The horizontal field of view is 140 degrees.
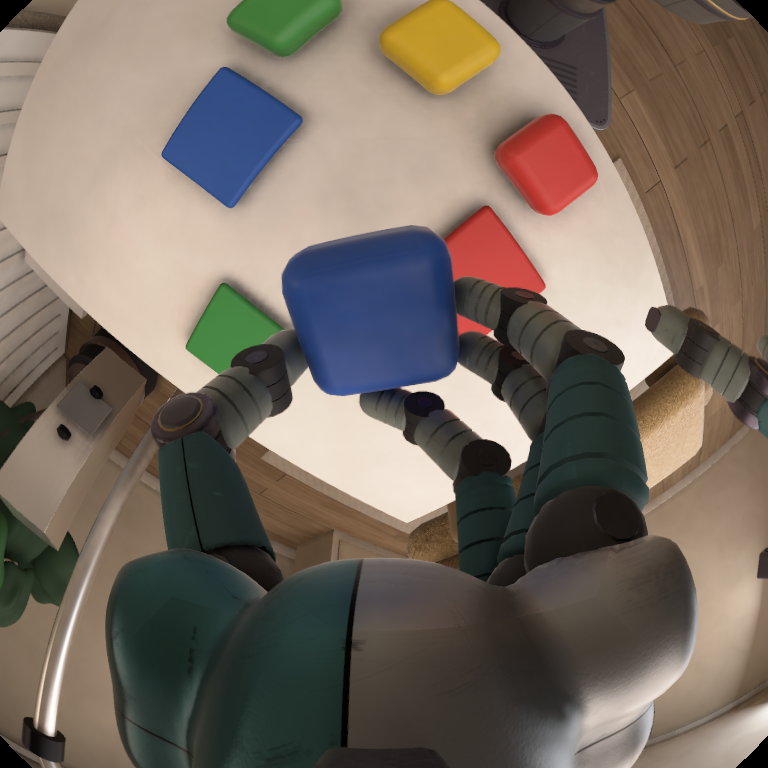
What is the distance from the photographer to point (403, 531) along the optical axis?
232.1 cm

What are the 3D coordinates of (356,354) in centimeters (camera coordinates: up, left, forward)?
(1.6, 1.5, 17.2)

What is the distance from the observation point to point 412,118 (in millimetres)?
244

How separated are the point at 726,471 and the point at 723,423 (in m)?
0.68

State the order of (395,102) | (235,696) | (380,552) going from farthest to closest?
(380,552) → (395,102) → (235,696)

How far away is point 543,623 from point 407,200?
35.7 centimetres

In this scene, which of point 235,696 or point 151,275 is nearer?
point 235,696

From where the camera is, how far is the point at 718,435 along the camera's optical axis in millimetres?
1826

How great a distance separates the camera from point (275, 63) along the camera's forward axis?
7.67 inches

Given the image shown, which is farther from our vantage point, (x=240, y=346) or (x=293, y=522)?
(x=293, y=522)

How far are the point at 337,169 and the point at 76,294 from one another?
0.49 m

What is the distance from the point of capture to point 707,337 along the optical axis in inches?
4.78

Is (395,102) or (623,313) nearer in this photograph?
(395,102)

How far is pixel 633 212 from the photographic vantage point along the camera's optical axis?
279 millimetres

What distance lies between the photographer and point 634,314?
36.9 cm

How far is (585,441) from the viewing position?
66 mm

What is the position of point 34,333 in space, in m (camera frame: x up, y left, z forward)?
(0.240, 1.658, 0.801)

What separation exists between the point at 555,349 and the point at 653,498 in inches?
152.70

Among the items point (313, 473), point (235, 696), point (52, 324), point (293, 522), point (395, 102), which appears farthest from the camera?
point (293, 522)

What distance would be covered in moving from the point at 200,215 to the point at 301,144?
0.491 feet

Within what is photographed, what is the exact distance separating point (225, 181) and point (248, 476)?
2.00m

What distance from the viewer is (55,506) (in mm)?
342

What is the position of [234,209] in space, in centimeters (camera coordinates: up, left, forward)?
(20.4, 17.5, 29.9)
